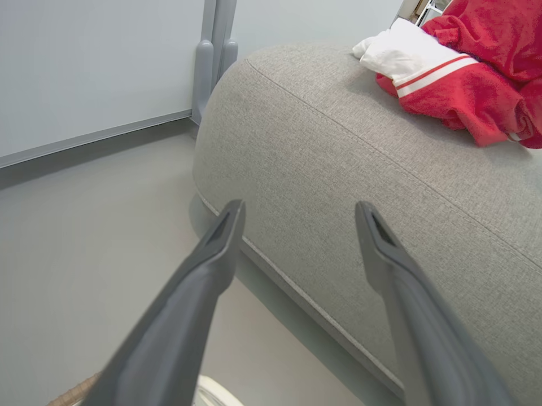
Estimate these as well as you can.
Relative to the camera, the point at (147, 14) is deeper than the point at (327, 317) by 3.6 in.
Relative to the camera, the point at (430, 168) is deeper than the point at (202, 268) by 6.6 in.
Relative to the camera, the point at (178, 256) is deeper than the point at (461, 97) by 9.4 in.
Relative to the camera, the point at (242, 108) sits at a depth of 12.5 in.
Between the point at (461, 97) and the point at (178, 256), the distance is 17.7 in.
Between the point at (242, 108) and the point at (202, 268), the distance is 10.7 in.
